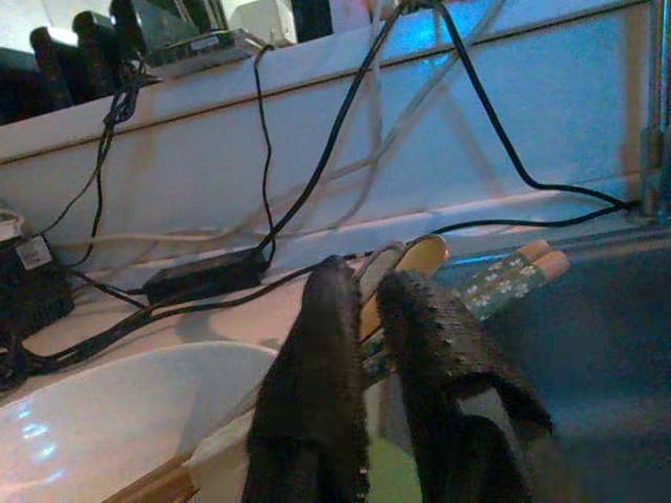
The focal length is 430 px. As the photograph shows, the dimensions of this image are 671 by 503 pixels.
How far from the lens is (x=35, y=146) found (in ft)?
1.61

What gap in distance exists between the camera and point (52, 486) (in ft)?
0.58

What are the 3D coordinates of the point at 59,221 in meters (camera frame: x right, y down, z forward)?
(-0.349, -0.036, 0.531)

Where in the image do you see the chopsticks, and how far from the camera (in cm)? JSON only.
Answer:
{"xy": [503, 282], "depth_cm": 11.7}

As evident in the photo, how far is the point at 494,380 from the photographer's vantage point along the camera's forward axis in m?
0.06

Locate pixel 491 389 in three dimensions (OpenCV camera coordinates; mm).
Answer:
(22, 20, 62)

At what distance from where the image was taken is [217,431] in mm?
127

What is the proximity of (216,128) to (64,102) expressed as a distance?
22.9 cm

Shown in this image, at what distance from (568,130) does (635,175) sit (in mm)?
80

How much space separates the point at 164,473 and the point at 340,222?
14.81 inches

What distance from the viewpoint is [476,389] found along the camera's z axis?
6.2 cm

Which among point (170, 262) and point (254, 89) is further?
point (170, 262)

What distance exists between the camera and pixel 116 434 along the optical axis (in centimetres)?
19.0

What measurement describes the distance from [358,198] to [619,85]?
0.886ft

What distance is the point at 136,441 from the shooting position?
19.0cm

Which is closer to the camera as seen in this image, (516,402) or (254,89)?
(516,402)

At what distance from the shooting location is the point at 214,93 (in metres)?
0.44

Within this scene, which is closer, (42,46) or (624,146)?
(624,146)
